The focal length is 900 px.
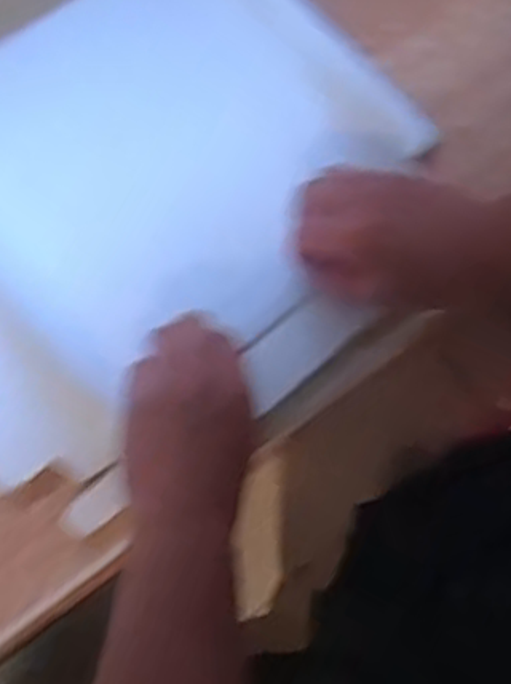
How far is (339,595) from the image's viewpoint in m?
0.522

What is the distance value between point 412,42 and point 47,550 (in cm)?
41.8

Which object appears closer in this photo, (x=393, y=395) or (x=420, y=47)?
(x=420, y=47)

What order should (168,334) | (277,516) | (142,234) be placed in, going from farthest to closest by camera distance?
(277,516) → (142,234) → (168,334)

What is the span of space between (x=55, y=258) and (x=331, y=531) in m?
0.888

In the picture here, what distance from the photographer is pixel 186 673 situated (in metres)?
0.392

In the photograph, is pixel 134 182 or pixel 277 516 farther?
pixel 277 516

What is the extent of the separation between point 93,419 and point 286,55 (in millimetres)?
265

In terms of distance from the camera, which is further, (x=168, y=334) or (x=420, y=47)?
(x=420, y=47)

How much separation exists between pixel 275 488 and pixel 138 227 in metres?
0.829

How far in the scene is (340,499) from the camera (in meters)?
1.358

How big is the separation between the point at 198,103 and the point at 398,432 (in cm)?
90.7

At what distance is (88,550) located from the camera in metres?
0.522

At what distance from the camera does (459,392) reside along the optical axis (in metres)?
1.404

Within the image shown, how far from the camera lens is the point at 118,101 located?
0.573 m

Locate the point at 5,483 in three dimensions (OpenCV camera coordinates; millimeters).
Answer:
(-149, 84, 533)

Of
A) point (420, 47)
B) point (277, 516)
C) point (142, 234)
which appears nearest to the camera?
point (142, 234)

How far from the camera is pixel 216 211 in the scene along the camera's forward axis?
22.95 inches

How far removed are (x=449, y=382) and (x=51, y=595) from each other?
975 millimetres

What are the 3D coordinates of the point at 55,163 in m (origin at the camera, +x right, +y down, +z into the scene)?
(-0.127, -0.113, 0.563)

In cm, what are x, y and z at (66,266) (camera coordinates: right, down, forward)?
(-11.7, -4.7, 55.1)

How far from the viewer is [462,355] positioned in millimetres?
1392

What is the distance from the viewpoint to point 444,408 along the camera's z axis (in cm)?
140.0
